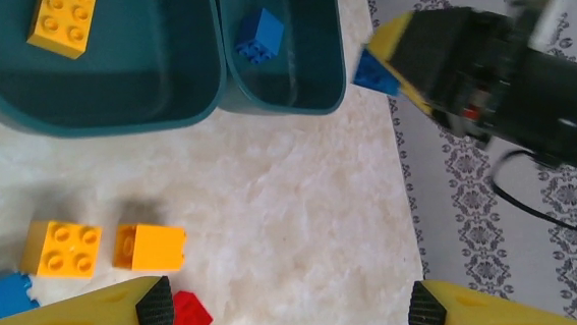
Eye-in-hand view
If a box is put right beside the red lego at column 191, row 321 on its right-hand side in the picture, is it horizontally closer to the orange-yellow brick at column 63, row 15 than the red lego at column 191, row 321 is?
No
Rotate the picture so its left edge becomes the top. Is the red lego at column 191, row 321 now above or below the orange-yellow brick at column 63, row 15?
Below
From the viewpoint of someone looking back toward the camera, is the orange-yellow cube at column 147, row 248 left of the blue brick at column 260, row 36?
No
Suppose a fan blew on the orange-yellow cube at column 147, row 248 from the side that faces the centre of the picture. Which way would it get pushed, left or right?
Left
